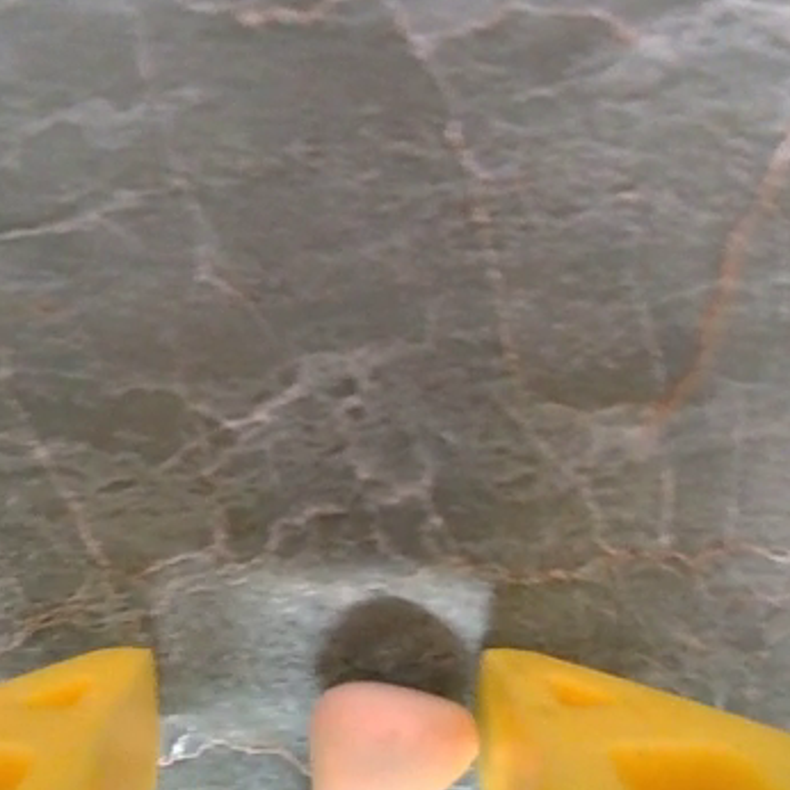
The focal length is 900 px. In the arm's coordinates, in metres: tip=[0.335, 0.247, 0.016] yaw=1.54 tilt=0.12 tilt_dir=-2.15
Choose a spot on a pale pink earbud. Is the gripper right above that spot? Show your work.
Pale pink earbud: pixel (389, 745)
Going straight down, the gripper lands at: (318, 686)
Error right in the image: about 0.008 m
Error up in the image: about 0.000 m
Image right, in the arm's axes = (cos(yaw), sin(yaw)) = (cos(1.54), sin(1.54)) = (0.031, 1.000)
Image up, in the arm's axes = (-sin(yaw), cos(yaw)) = (-1.000, 0.031)
Move = error right * image right + error up * image up = 0.008 * (0.031, 1.000) + 0.000 * (-1.000, 0.031) = (0.000, 0.008) m
Goal = tip + move = (0.335, 0.247) + (0.000, 0.008) = (0.335, 0.255) m
Distance to move = sqrt(0.000^2 + 0.008^2) = 0.008 m
Lined up (within 0.02 m)? 0.008 < 0.02, so yes
